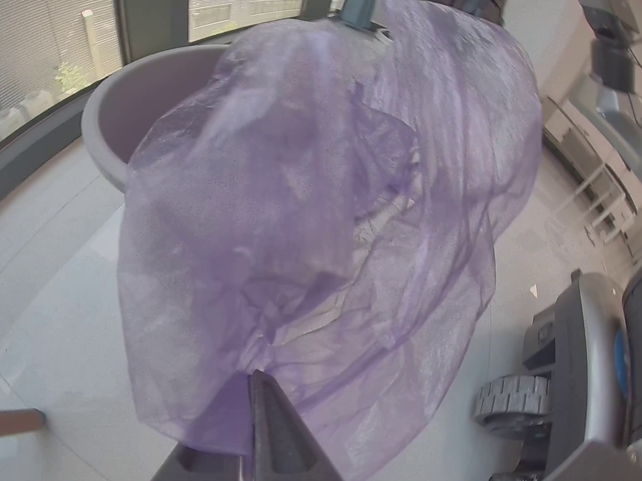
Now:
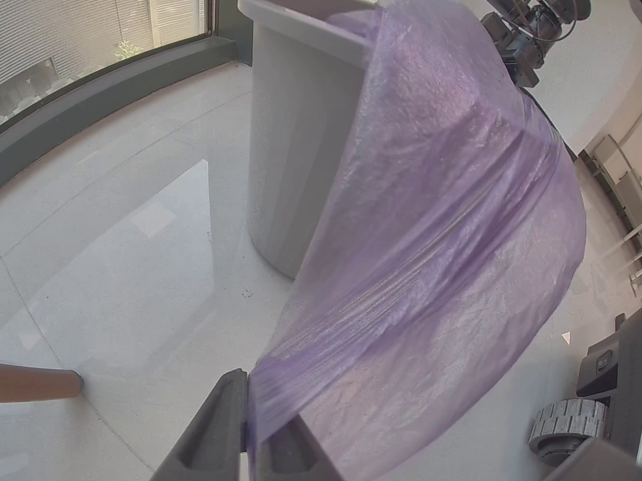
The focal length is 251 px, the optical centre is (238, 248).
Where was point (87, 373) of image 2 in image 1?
[49, 409]
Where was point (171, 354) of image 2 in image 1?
[109, 384]
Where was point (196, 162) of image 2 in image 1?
[116, 208]
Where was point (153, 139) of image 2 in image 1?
[78, 189]
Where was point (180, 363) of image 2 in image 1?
[118, 391]
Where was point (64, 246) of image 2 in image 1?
[12, 303]
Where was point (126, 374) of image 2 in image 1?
[77, 405]
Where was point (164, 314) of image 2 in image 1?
[99, 352]
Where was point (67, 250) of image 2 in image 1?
[15, 306]
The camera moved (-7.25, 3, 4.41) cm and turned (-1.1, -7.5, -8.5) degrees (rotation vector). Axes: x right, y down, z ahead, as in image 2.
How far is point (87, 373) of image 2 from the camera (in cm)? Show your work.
Match in image 1: (49, 409)
Lens distortion: too large to triangulate
Depth by eye ≈ 21.1 cm
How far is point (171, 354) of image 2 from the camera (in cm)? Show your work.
Match in image 1: (109, 384)
Lens distortion: too large to triangulate
Depth by eye ≈ 23.0 cm
